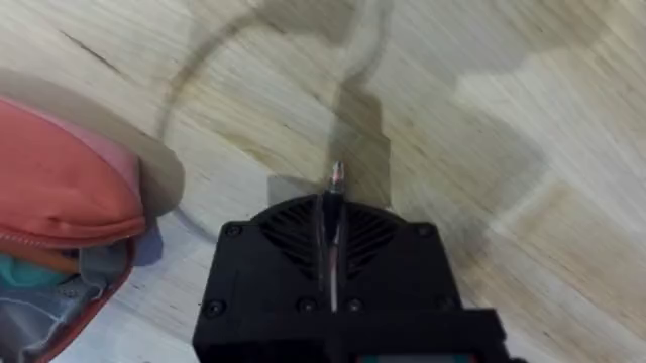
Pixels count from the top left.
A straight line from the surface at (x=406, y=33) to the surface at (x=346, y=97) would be 4cm long.
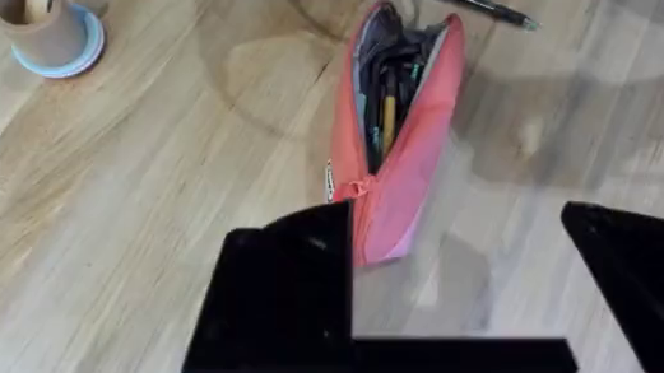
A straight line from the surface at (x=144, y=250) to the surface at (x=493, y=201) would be 32cm long.
